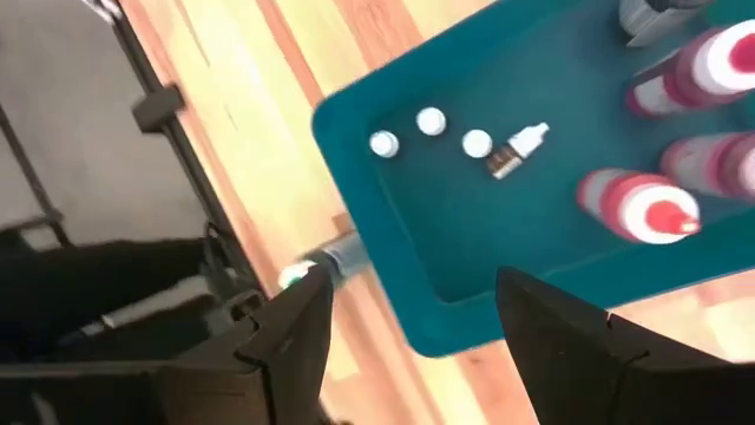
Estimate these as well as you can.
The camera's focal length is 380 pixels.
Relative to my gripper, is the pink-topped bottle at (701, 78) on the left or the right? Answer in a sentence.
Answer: Relative to the gripper, the pink-topped bottle at (701, 78) is on the right.
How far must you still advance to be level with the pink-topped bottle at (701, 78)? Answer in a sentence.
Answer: The gripper's remaining advance to be level with the pink-topped bottle at (701, 78) is 8.5 centimetres.
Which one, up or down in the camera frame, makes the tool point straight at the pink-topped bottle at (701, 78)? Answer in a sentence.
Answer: For the fingers to point right at the pink-topped bottle at (701, 78), the wrist-cam view says move up.
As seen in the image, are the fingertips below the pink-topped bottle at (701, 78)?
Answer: Yes.
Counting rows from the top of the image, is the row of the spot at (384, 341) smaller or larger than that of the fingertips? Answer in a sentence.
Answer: The row number is larger for the spot at (384, 341).
